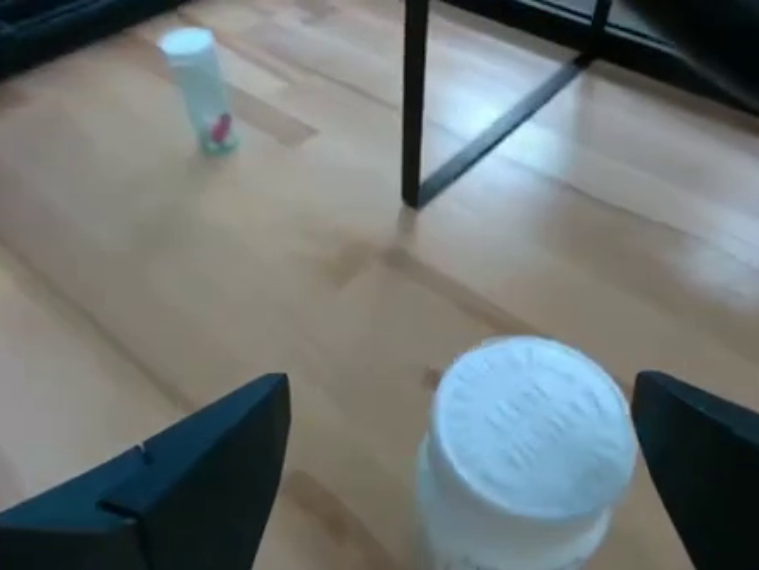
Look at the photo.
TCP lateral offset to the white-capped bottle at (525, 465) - right by 1.0 centimetres
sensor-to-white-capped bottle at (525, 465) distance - 11.1 centimetres
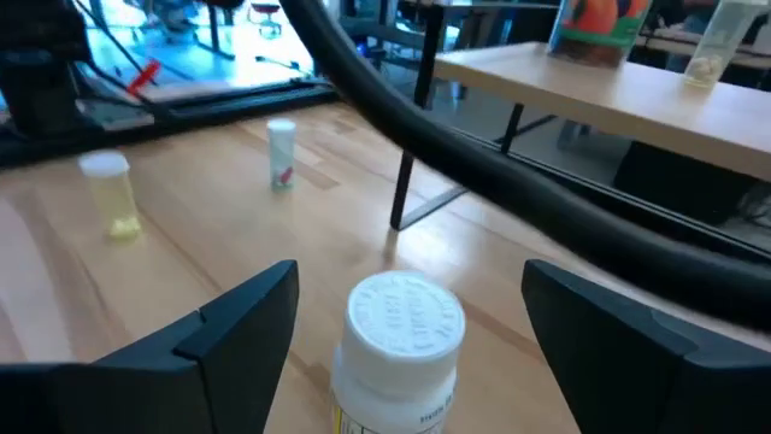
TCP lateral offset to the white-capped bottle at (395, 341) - left by 0.6 centimetres
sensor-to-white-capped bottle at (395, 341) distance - 12.5 centimetres
